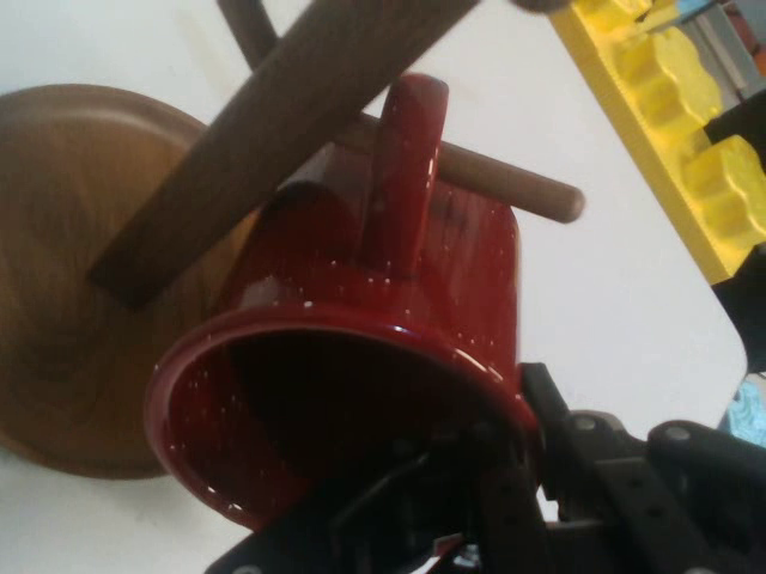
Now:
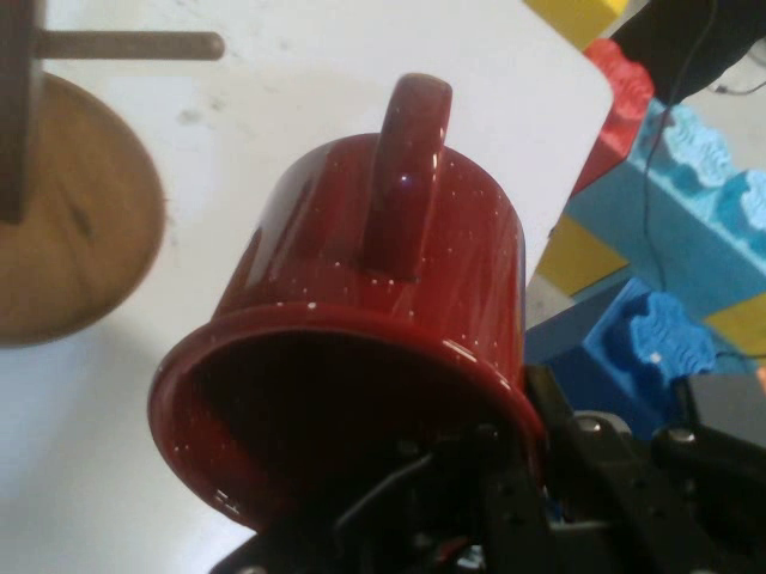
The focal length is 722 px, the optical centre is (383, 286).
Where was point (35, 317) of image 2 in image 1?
[108, 438]
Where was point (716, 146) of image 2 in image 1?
out of view
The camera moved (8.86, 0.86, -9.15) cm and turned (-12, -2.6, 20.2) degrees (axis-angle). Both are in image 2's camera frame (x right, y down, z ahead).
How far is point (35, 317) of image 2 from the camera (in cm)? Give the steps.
Match in image 1: (108, 438)
Lens distortion: small
Without the rotation = (108, 438) rotated by (12, 2.6, -20.2) degrees = (193, 362)
Disparity in x = 193 − 35 = 158 px
Pixels from centre = 193 − 383 = -190 px
Depth = (focal length × move right − pixels from centre × move ahead) ÷ disparity = (722 × 8.86 − (-190) × (-9.15)) ÷ 158 = (6396.92 − 1738.5) ÷ 158 = 4658.42 ÷ 158 = 29.5 cm
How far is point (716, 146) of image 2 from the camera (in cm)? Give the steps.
Match in image 1: out of view, so can't triangulate
Estimated depth ≈ 77.2 cm
